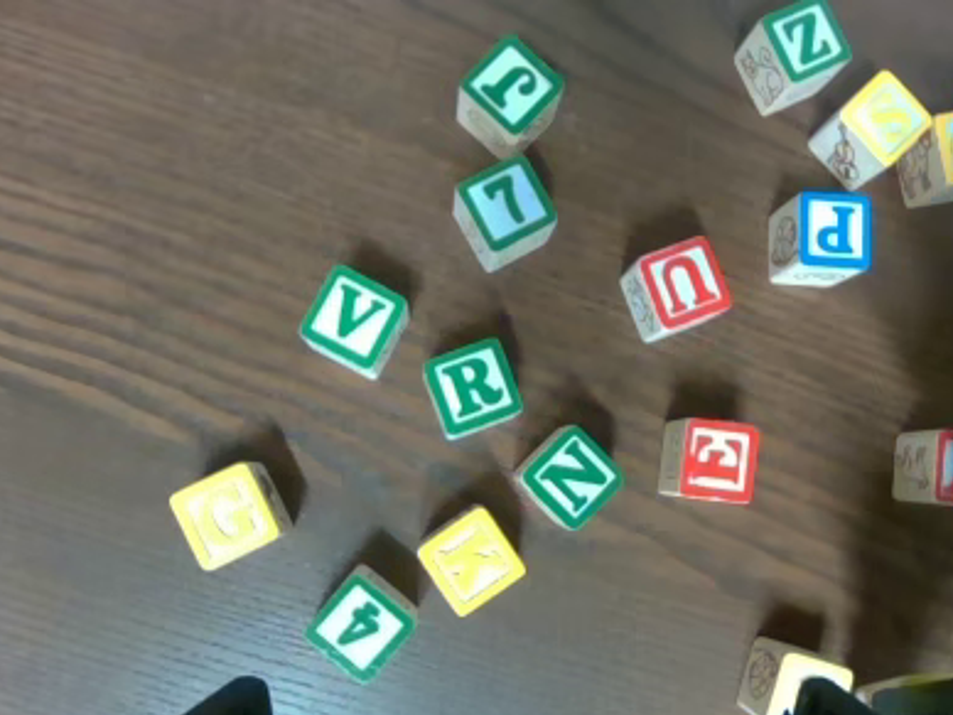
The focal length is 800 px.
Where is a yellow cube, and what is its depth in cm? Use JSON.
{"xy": [472, 561], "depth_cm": 29.4}
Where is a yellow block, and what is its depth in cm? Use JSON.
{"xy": [887, 119], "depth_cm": 31.9}
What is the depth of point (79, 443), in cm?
30.9
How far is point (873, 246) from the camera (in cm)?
34.9
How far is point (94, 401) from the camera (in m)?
0.310
